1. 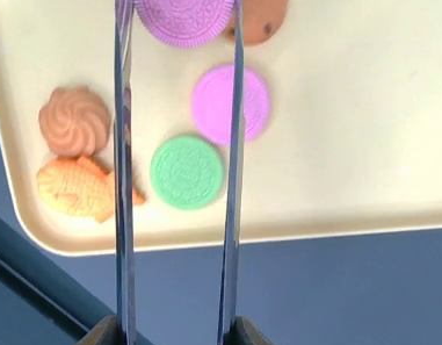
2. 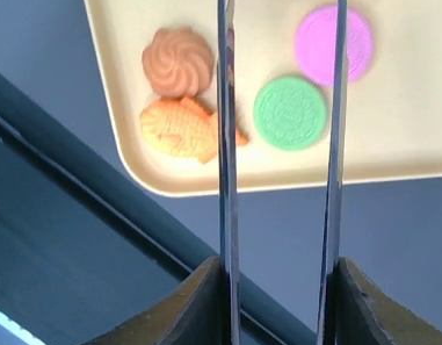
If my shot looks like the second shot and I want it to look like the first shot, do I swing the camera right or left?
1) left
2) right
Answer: 2
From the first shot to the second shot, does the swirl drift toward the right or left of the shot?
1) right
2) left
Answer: 1
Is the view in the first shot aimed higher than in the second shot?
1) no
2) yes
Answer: 2
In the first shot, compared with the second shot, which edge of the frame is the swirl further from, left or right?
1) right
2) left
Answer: 1
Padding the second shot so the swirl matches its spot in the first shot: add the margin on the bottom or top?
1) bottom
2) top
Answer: 2
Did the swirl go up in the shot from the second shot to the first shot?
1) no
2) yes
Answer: 1
